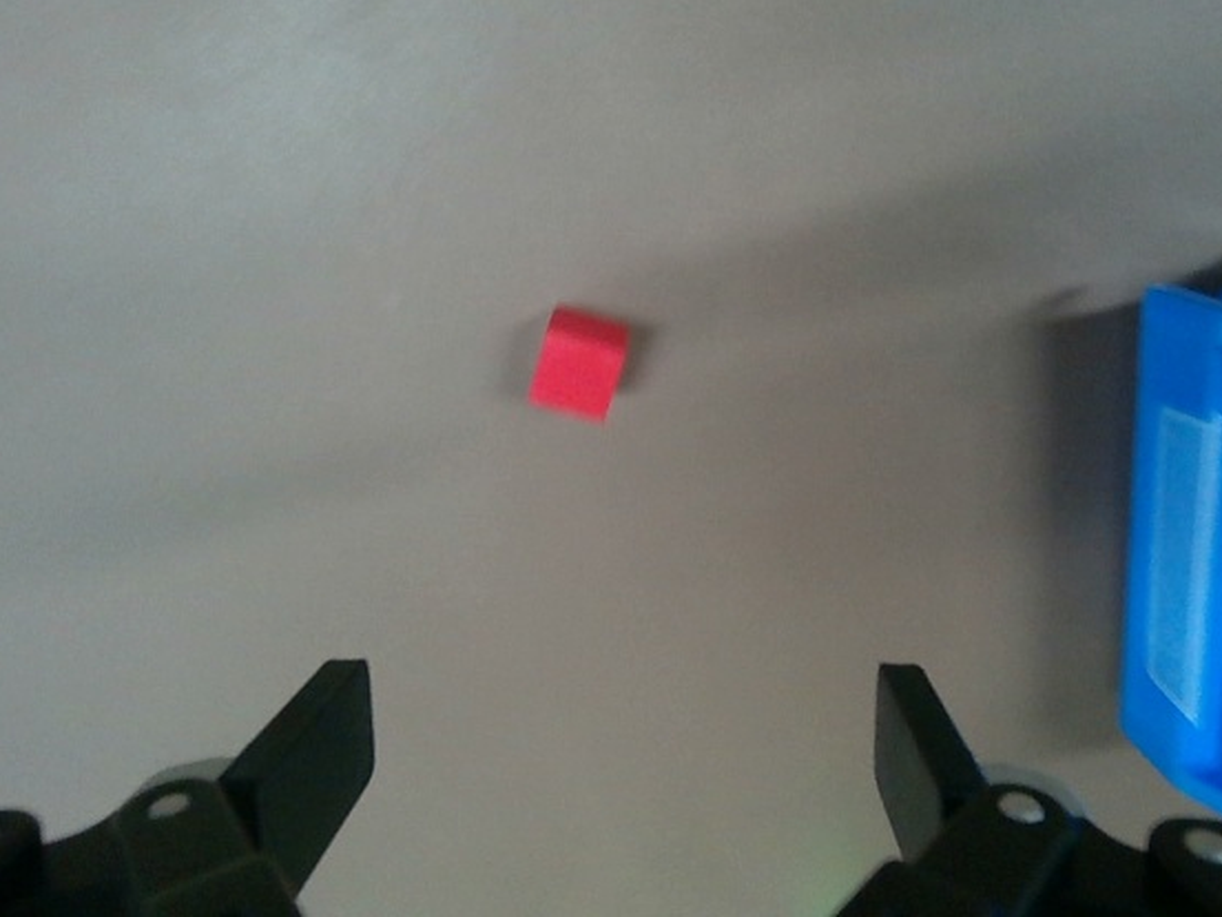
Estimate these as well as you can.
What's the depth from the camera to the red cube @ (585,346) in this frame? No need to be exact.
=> It's about 0.36 m away.
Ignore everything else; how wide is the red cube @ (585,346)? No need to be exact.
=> 0.04 m or so.
